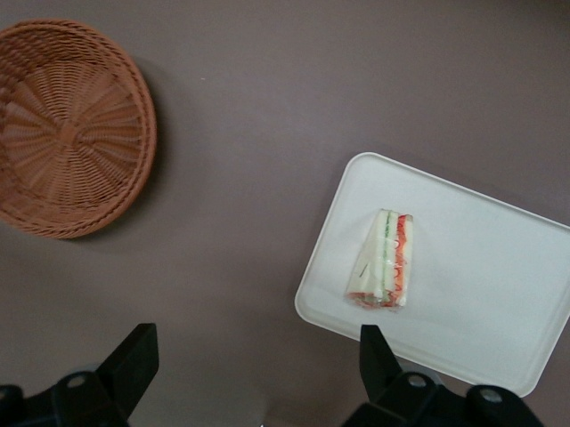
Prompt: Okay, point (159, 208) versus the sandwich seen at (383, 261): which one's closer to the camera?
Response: sandwich seen at (383, 261)

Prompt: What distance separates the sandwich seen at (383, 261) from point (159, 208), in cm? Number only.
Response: 33.1

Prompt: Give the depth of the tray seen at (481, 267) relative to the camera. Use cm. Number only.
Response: 50.0

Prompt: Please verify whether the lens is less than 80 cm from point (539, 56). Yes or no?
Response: yes

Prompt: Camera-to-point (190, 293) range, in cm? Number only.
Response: 52.8

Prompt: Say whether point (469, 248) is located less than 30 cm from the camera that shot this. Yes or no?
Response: no

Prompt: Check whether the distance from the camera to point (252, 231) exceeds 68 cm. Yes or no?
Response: no

